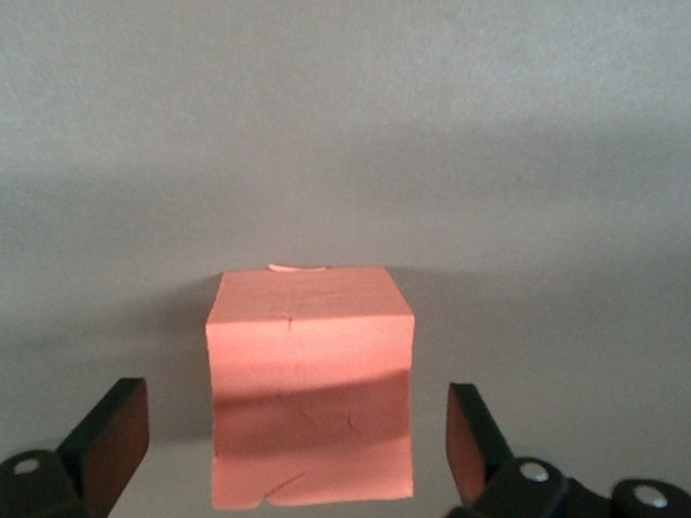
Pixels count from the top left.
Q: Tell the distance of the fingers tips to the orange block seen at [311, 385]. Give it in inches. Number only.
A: 0.6
